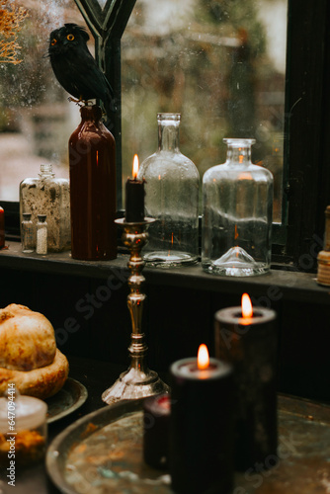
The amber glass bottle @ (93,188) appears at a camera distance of 4.4 feet.
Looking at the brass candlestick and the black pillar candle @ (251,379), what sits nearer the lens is the black pillar candle.
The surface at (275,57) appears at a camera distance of 4.4 feet.
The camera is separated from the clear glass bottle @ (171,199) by 4.5 feet.
